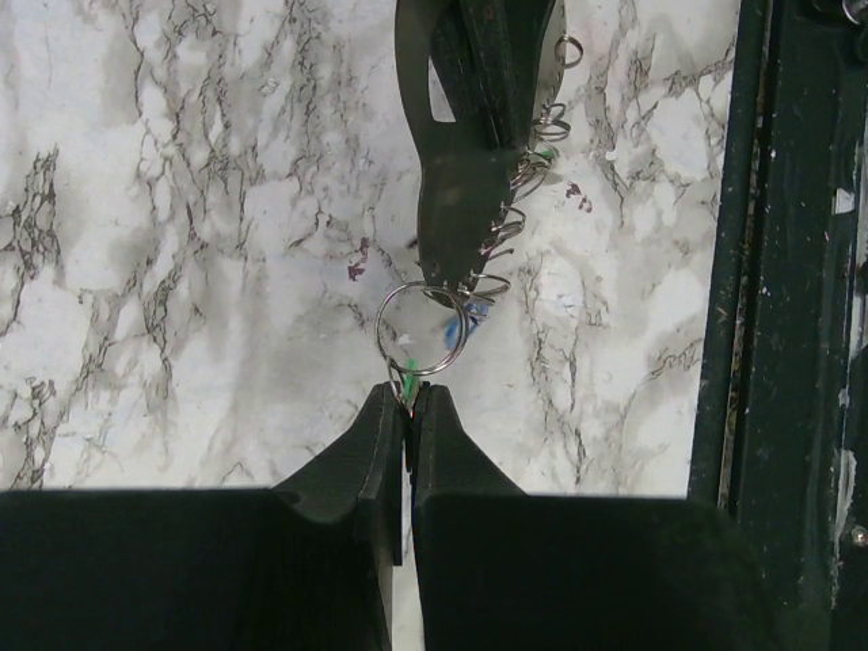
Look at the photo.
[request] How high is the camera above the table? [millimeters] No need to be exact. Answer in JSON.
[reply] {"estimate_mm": 292}
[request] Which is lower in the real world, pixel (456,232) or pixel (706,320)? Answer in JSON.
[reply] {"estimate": "pixel (706,320)"}
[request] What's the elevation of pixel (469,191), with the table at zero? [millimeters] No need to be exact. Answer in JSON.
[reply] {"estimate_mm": 157}
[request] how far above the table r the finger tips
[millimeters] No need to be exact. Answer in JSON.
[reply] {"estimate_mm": 142}
